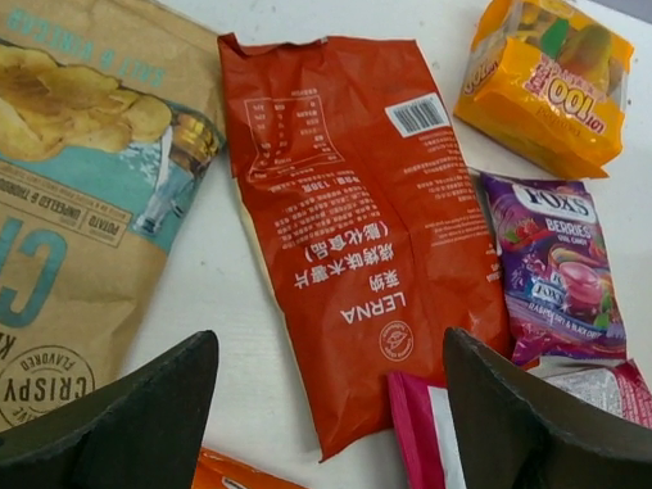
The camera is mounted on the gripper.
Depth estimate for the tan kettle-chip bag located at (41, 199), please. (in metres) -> 0.282 m
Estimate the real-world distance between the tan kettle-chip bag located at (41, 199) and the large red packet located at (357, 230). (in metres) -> 0.184 m
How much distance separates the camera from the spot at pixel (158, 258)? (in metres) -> 0.301 m
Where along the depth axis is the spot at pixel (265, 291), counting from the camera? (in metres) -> 0.337 m
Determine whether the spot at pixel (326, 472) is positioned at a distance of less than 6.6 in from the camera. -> no
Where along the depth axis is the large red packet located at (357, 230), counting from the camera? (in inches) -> 13.1 in
